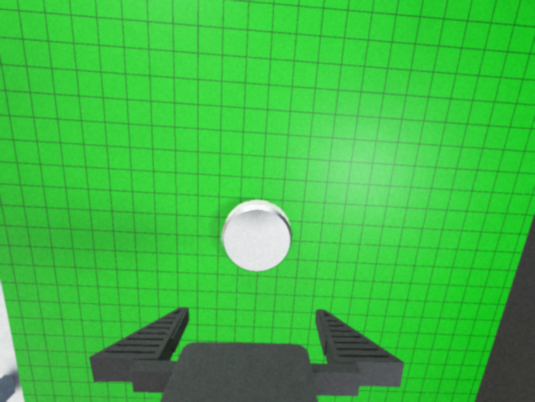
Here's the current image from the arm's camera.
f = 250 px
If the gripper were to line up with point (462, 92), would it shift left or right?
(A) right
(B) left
A
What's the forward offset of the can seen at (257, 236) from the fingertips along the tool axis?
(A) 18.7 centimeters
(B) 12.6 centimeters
B
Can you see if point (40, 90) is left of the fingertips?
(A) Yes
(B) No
A
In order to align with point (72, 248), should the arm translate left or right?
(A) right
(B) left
B
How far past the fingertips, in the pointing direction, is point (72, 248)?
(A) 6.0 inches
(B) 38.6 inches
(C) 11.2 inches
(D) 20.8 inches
A
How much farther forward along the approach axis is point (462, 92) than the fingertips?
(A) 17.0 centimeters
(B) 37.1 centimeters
A
